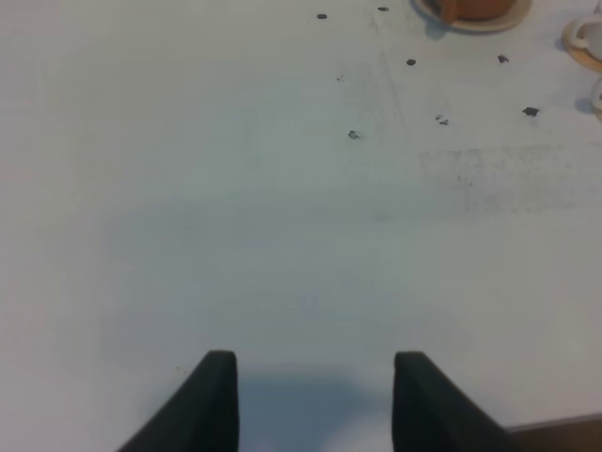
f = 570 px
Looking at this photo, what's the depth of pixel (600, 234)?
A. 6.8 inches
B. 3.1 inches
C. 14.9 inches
C
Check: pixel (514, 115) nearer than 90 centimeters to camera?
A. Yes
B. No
A
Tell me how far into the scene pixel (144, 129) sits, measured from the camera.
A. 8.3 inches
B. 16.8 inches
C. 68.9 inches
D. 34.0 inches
B
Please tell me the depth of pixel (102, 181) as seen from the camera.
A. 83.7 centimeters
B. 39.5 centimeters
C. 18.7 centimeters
B
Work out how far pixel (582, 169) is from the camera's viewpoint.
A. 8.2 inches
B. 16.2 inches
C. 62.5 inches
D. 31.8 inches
B
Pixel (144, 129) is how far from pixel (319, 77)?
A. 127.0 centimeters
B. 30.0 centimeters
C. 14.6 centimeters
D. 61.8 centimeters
C
